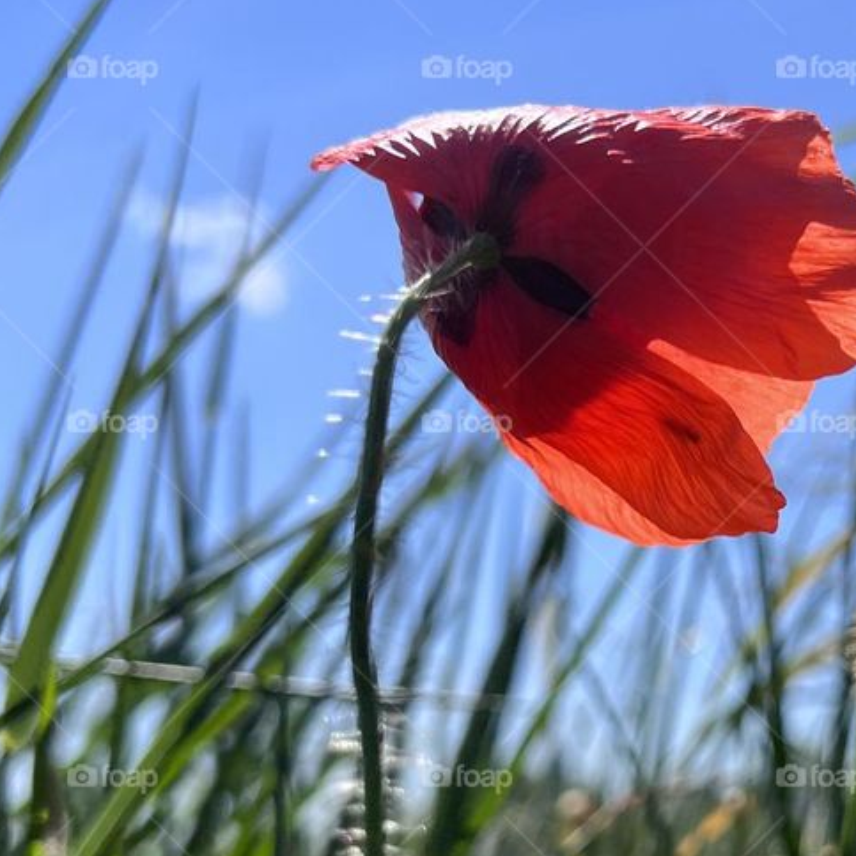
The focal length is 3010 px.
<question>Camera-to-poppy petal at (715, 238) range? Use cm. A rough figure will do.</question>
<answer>29</answer>
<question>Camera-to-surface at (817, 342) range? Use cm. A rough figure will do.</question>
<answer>31</answer>
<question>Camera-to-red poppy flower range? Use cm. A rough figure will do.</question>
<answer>30</answer>
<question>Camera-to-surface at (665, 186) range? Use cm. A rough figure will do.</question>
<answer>29</answer>
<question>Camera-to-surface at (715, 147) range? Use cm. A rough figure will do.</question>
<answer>29</answer>
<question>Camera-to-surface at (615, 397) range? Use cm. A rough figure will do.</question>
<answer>31</answer>
